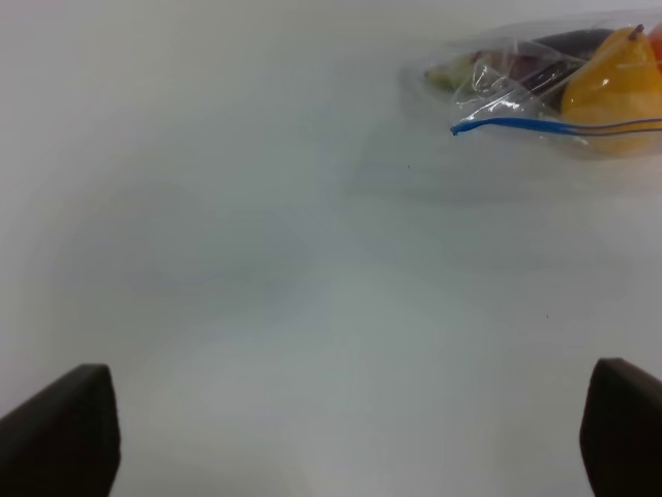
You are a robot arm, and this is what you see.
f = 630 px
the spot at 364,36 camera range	544 millimeters.
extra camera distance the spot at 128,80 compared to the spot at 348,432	187 millimeters.
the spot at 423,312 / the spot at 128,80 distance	315 millimeters.
